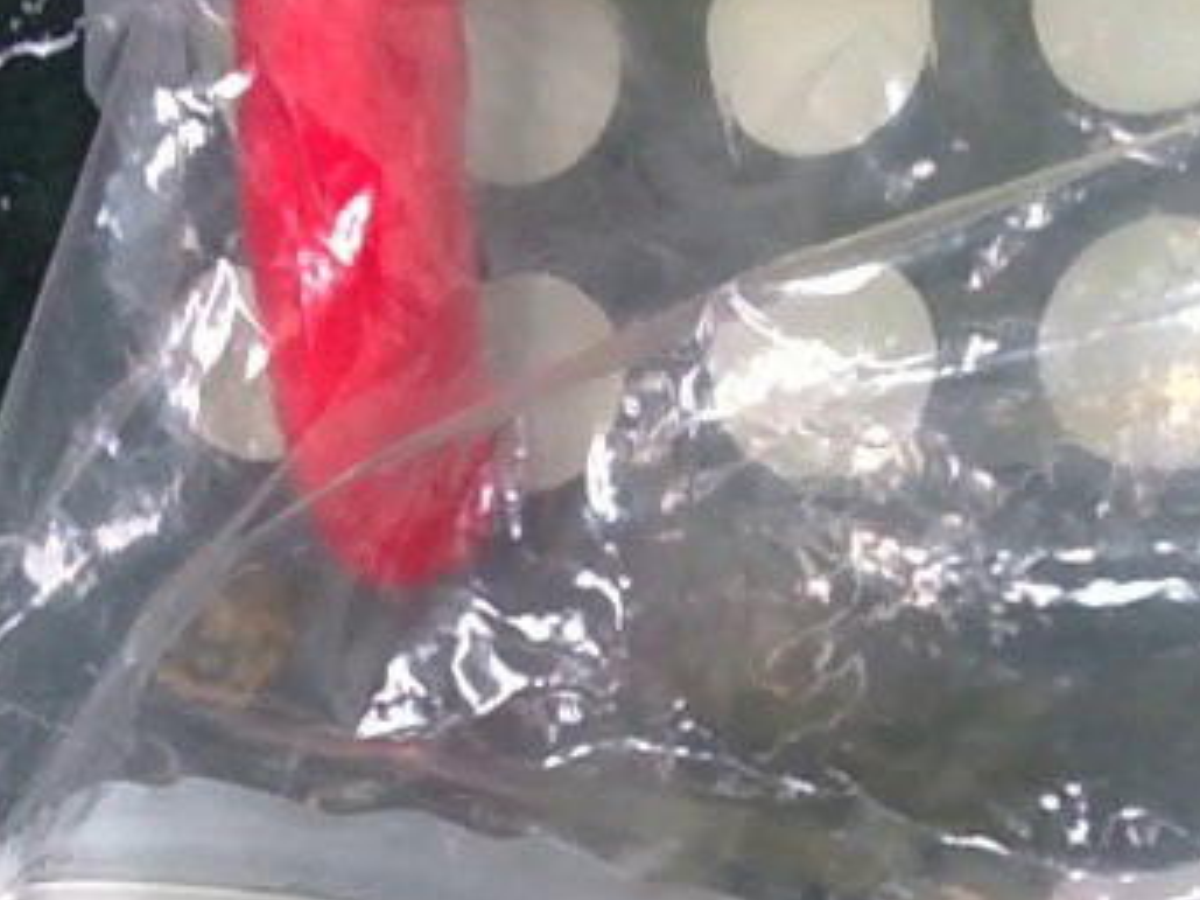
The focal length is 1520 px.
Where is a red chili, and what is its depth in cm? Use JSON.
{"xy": [355, 211], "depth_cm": 17.3}
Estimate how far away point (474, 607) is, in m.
0.210
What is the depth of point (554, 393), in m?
0.205
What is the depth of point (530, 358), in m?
0.207
